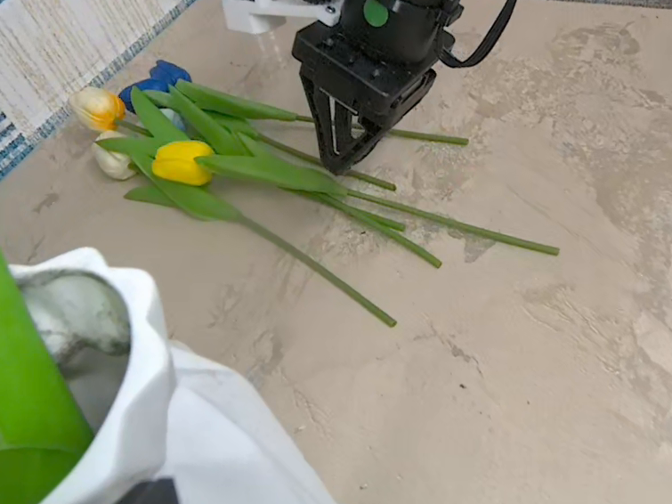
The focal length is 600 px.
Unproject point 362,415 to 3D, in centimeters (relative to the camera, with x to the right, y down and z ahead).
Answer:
(1.9, 9.0, 38.0)

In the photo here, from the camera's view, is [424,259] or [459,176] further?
[459,176]

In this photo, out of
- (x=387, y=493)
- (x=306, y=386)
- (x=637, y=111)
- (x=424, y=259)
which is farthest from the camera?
(x=637, y=111)

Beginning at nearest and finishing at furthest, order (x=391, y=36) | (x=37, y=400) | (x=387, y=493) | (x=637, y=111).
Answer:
(x=37, y=400) → (x=391, y=36) → (x=387, y=493) → (x=637, y=111)

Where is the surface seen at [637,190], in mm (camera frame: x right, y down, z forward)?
(227, -43, 417)

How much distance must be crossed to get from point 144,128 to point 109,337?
1.381ft

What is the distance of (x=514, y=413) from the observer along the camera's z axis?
352 mm

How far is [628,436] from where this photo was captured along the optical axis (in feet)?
1.062

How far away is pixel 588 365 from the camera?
1.159 feet

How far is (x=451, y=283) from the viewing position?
41.7 cm

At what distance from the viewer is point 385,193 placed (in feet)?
1.589

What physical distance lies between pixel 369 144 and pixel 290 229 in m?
0.122

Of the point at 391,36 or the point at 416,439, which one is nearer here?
the point at 391,36

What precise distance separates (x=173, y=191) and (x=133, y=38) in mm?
307

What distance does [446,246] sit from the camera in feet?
1.432

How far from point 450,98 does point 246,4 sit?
22.6cm

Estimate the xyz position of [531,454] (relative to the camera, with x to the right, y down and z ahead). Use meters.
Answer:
(0.111, 0.105, 0.336)

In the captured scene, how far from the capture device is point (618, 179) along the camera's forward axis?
1.404 feet

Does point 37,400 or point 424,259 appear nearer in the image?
point 37,400

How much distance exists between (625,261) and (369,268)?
7.12 inches

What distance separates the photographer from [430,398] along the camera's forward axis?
37.3cm

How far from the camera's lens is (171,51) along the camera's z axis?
2.331 ft

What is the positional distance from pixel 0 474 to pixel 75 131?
0.572 m
